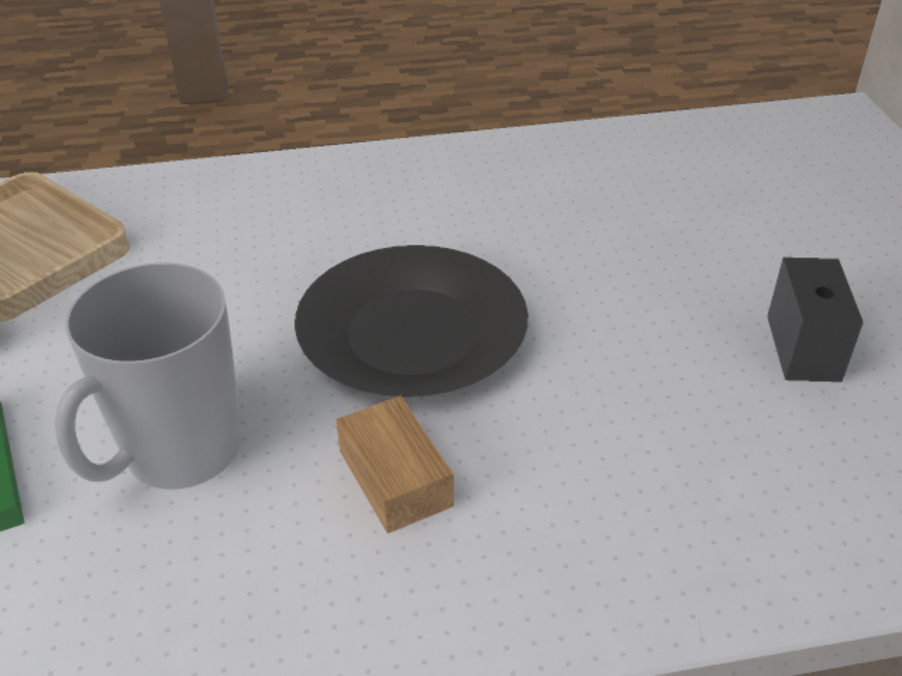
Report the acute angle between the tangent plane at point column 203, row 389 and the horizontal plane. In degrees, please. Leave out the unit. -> 86
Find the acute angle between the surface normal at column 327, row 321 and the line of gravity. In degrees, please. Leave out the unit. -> 24
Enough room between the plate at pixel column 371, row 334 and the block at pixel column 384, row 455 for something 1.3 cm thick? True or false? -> false
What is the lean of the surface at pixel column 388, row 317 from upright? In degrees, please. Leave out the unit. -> 90
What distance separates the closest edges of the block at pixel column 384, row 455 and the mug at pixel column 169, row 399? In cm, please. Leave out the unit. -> 5.9
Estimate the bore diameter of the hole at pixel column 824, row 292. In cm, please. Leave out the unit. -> 1.2
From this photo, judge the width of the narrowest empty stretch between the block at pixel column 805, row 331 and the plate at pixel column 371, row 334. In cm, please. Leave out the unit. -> 16.7
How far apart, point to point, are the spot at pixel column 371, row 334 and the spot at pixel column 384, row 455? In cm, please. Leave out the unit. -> 13.4
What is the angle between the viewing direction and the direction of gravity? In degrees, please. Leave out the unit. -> 48
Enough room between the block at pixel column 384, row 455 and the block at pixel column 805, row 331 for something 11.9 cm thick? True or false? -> true
